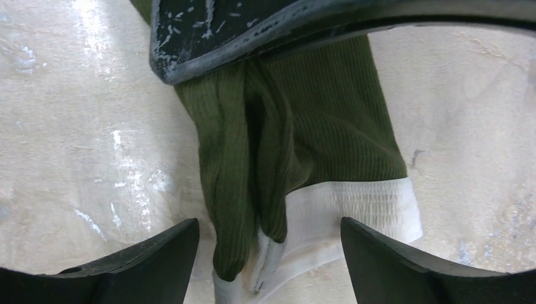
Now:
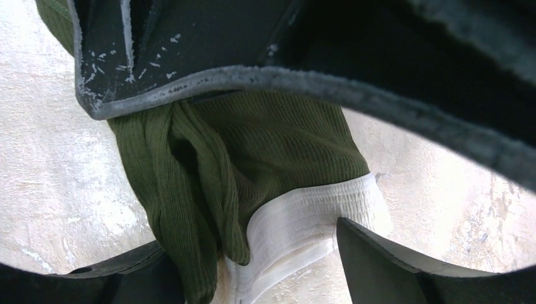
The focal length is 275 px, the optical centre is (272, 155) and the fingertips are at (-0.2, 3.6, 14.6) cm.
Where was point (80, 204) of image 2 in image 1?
[126, 170]
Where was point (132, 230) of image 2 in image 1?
[172, 197]
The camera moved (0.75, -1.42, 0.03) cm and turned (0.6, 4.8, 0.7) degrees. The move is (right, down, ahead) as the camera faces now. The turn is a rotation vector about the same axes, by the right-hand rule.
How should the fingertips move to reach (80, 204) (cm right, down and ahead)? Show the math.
Match in image 1: (126, 170)
Lens distortion: small
With the camera's turn undone = (126, 170) rotated by (-0.6, -4.8, -0.7) degrees = (95, 176)
Parallax in y = 176 − 204 = -28 px
Pixels from centre = 176 − 155 = 21 px
Depth = (focal length × move down − pixels from centre × move ahead) / parallax = (275 × (-1.42) − 21 × 0.03) / (-28) = (-390.5 − 0.63) / (-28) = -391.13 / (-28) = 14.0 cm
Right of the camera = (x − centre x) × depth / focal length = (80 − 272) × 14.0 / 275 = -9.8 cm
Down from the camera = (y − centre y) × depth / focal length = (204 − 155) × 14.0 / 275 = 2.5 cm
From the fingertips = (right, down, depth) − fingertips = (-9.8, 2.5, 14.0) − (-0.2, 3.6, 14.6) = (-9.6, -1.1, -0.6) cm
Between the fingers? no
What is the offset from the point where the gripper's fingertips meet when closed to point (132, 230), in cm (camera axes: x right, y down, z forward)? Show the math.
Match in image 1: (172, 197)
Lens distortion: small
With the camera's turn undone = (172, 197) rotated by (-0.6, -4.8, -0.7) degrees = (145, 203)
Parallax in y = 203 − 230 = -27 px
Pixels from centre = 203 − 155 = 48 px
Depth = (focal length × move down − pixels from centre × move ahead) / parallax = (275 × (-1.42) − 48 × 0.03) / (-27) = (-390.5 − 1.44) / (-27) = -391.94 / (-27) = 14.5 cm
Right of the camera = (x − centre x) × depth / focal length = (132 − 272) × 14.5 / 275 = -7.4 cm
Down from the camera = (y − centre y) × depth / focal length = (230 − 155) × 14.5 / 275 = 4.0 cm
From the fingertips = (right, down, depth) − fingertips = (-7.4, 4.0, 14.5) − (-0.2, 3.6, 14.6) = (-7.2, 0.4, -0.1) cm
Between the fingers? no
